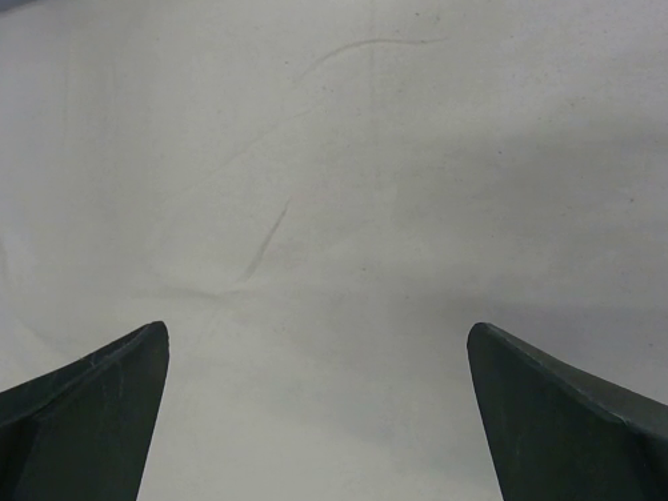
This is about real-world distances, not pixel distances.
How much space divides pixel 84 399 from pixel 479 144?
0.147 m

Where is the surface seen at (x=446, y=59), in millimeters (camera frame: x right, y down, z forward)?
(39, -66, 185)

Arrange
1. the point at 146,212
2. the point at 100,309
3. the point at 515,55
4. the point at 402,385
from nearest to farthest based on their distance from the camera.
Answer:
the point at 515,55
the point at 402,385
the point at 146,212
the point at 100,309

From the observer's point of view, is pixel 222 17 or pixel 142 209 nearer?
pixel 222 17

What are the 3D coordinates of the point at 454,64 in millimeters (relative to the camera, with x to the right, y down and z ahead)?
(41, -64, 184)

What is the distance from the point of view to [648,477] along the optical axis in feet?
0.223

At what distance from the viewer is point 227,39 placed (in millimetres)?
227

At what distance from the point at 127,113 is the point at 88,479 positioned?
21.0 centimetres

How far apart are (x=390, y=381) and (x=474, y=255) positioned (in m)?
0.066

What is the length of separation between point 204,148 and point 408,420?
0.152 metres

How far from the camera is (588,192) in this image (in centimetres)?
17.1

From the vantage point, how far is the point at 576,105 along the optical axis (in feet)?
0.552

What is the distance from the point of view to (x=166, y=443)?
30.0 cm

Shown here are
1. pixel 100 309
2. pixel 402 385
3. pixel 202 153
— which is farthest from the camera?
pixel 100 309

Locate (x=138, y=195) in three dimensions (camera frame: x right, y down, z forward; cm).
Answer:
(-10.2, -2.9, 27.1)

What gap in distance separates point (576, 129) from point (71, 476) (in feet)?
0.549

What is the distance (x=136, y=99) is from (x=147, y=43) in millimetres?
27

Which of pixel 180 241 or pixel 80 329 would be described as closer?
pixel 180 241

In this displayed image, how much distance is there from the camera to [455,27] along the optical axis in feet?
0.596

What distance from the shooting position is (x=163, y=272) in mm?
273

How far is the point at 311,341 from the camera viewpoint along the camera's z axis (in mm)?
236

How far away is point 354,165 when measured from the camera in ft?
0.687

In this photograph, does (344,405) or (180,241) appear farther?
(180,241)
